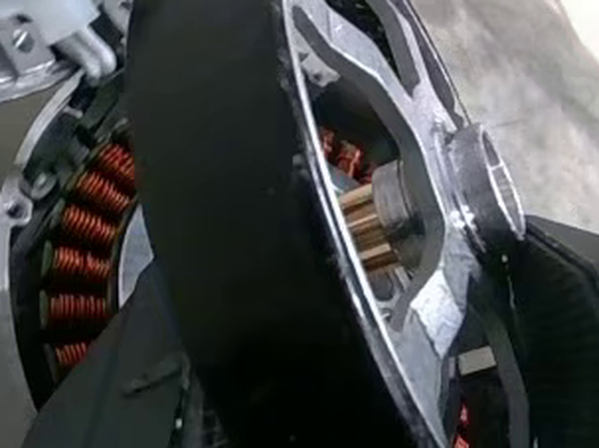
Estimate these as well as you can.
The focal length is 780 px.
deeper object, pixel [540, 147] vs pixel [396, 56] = pixel [540, 147]
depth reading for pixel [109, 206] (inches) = 4.7
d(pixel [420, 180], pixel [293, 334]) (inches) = 1.5
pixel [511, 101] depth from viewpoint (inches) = 10.6
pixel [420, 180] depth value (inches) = 3.8
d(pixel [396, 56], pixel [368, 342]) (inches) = 2.6
